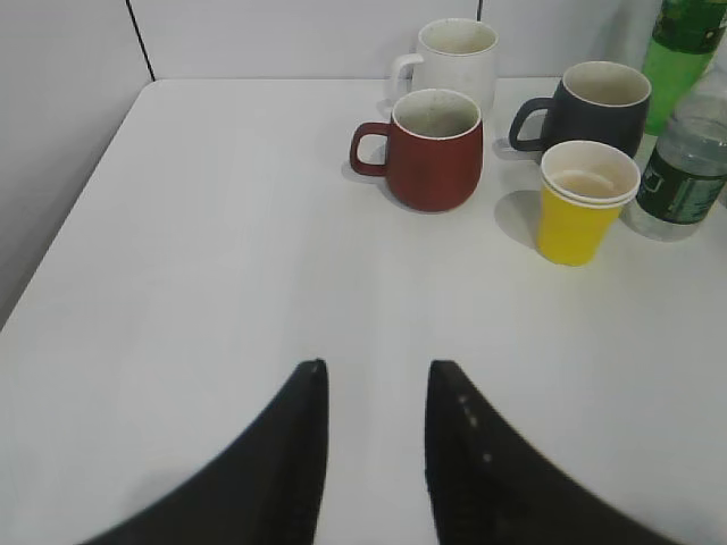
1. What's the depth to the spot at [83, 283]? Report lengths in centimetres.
46.1cm
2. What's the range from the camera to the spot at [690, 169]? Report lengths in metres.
0.434m
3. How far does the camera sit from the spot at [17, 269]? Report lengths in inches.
22.2in
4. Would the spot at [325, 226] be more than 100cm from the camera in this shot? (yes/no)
no
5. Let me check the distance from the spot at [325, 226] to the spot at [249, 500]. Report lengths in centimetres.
44.0cm
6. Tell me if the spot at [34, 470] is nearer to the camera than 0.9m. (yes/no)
yes
